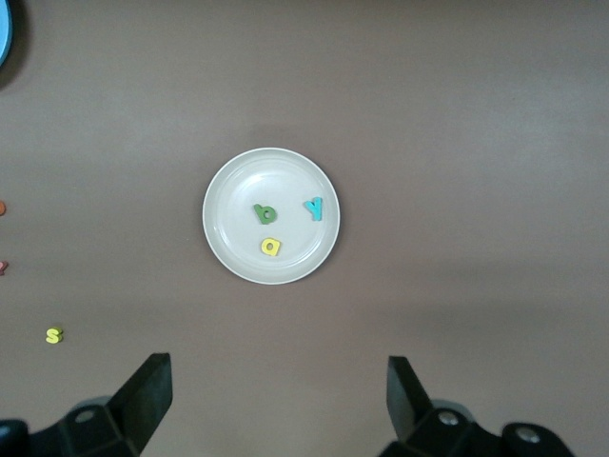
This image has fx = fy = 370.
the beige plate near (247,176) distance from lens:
54.4 cm.
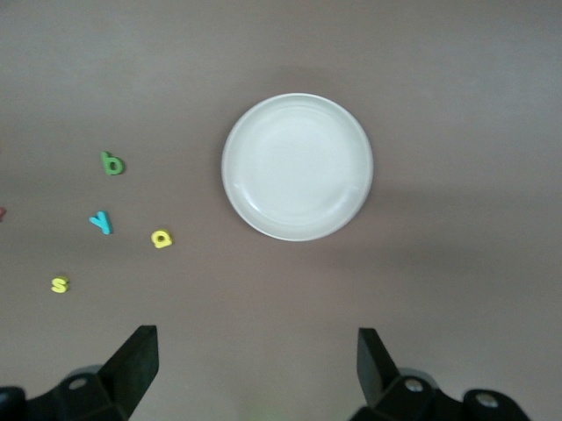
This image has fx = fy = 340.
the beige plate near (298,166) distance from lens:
47.2 cm.
